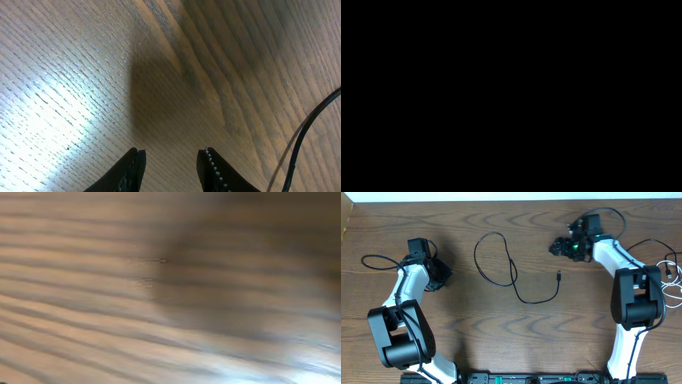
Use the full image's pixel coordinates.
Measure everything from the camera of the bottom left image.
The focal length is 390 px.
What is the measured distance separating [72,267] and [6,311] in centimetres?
4.5

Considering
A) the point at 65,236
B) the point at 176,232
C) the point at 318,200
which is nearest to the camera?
the point at 318,200

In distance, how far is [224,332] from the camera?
0.116 meters

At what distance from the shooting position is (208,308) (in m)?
0.118

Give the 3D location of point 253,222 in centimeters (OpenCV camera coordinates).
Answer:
(2.3, -1.8, 10.7)

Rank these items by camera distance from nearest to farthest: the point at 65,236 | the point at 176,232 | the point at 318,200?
the point at 318,200
the point at 176,232
the point at 65,236

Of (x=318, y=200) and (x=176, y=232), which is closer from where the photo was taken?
(x=318, y=200)

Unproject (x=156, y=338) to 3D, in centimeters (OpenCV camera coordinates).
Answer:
(-0.4, 1.7, 12.9)

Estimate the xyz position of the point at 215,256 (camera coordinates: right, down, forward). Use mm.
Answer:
(13, -9, 114)

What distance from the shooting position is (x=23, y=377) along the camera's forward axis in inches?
6.63

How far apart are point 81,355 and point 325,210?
0.100m

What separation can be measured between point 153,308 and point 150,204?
33mm

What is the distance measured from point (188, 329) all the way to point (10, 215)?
0.299 feet

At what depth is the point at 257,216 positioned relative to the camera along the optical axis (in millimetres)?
106

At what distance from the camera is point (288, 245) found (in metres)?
0.102

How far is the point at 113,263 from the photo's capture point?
135mm

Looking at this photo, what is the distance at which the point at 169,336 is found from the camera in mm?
126

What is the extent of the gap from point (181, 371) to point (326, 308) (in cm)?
5.0

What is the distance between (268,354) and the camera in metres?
0.109

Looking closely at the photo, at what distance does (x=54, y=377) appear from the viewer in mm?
158

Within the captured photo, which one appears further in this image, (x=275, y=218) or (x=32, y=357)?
(x=32, y=357)

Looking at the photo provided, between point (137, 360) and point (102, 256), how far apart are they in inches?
1.49

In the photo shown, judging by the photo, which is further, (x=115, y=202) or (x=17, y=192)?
(x=17, y=192)
